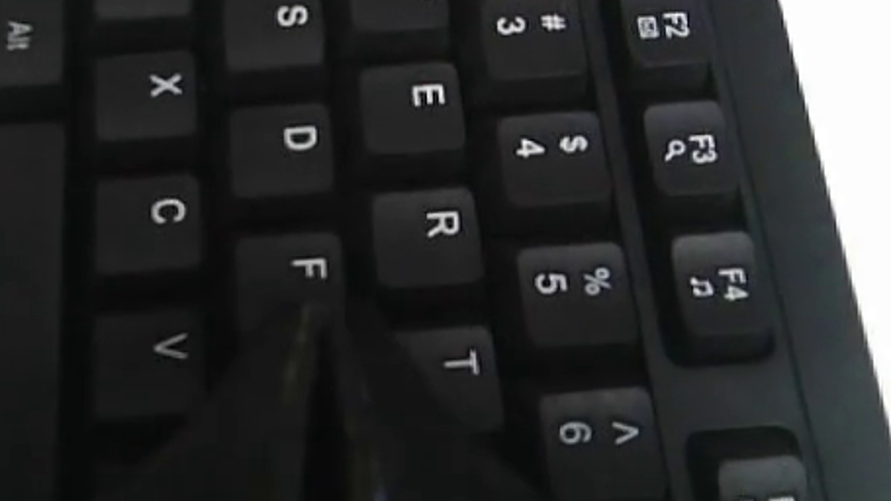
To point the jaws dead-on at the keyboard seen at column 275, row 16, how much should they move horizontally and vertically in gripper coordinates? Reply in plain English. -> Move 0.6 centimeters left and 4.2 centimeters up.
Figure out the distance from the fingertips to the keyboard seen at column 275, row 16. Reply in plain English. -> roughly 5.9 centimeters
